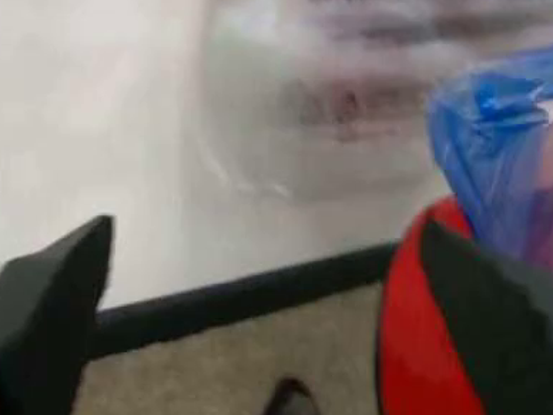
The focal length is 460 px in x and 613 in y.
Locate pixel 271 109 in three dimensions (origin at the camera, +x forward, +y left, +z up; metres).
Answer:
(0.318, 0.004, 0.050)

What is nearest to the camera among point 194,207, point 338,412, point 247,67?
point 247,67

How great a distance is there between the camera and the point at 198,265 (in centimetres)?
44.2

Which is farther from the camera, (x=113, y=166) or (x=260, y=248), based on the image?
(x=260, y=248)

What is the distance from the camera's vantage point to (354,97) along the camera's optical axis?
336 millimetres

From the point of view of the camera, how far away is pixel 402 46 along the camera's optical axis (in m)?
0.336

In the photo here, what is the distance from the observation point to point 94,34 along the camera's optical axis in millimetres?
284

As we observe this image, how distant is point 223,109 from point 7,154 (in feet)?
0.491

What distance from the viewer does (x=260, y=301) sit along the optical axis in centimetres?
51.1

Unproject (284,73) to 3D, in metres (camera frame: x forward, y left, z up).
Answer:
(0.311, -0.004, 0.066)

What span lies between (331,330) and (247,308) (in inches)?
4.17

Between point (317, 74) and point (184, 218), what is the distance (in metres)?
0.154

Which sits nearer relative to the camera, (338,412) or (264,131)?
(264,131)

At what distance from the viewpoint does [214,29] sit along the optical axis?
281 millimetres

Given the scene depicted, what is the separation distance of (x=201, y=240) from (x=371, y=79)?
0.186m

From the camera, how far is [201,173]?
14.91 inches

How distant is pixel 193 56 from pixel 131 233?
0.134 meters

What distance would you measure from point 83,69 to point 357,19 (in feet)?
0.595

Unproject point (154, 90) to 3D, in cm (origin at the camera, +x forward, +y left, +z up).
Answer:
(32.3, 8.7, 6.2)

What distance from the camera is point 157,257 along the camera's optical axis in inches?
16.21

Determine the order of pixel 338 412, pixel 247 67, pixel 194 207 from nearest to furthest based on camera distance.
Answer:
pixel 247 67 → pixel 194 207 → pixel 338 412

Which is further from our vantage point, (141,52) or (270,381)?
(270,381)

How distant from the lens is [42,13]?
26.4 cm
